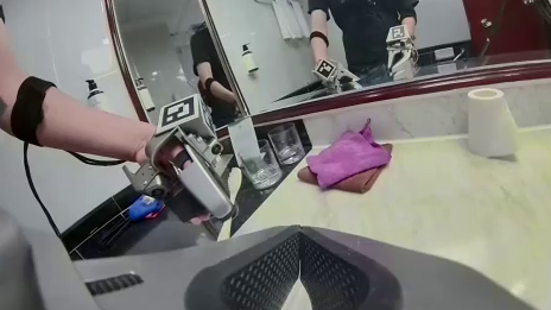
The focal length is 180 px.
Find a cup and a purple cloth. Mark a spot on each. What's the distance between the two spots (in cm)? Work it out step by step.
Cup: pixel (261, 169), depth ≈ 39.0 cm
Purple cloth: pixel (354, 152), depth ≈ 36.2 cm
Difference in the image plane ≈ 20.3 cm
Depth difference = 39.0 − 36.2 = 2.8 cm
Distance = √(difference in the image plane² + depth difference²) = √(20.3² + 2.8²) = 20.5 cm
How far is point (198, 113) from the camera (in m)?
0.225
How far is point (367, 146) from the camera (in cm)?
37.1
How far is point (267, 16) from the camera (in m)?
1.193
